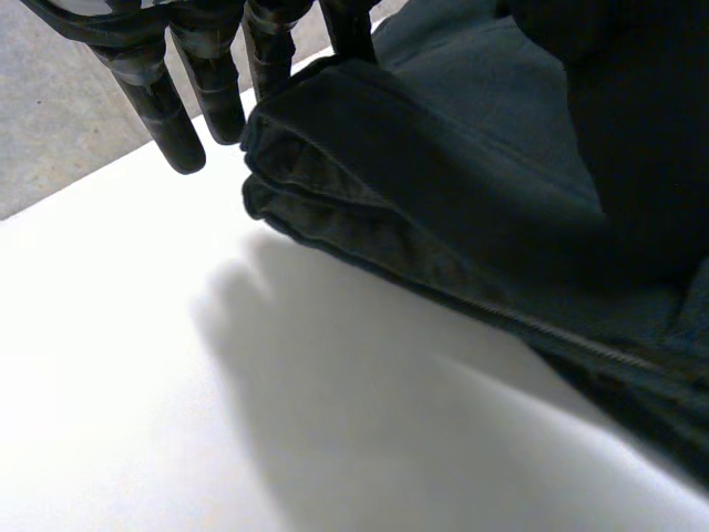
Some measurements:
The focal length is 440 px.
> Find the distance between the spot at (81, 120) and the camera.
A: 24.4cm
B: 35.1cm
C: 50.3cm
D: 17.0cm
C: 50.3cm
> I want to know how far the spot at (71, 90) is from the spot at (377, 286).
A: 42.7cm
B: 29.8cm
A: 42.7cm
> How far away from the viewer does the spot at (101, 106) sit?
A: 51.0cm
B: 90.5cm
A: 51.0cm
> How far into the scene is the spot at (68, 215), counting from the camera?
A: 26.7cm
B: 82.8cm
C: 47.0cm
C: 47.0cm
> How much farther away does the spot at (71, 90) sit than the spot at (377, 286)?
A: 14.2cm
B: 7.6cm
A: 14.2cm
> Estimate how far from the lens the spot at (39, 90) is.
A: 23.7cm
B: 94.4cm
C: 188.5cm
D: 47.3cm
D: 47.3cm
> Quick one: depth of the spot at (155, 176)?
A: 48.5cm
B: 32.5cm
A: 48.5cm
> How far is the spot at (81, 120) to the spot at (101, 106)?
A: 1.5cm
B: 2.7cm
B: 2.7cm
